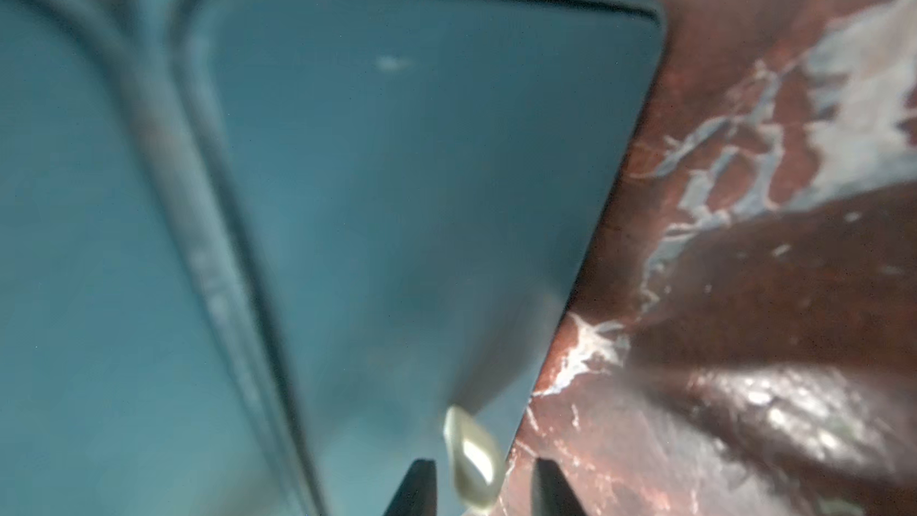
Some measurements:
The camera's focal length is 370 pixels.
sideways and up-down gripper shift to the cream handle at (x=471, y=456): left: 0.003 metres, up: 0.005 metres
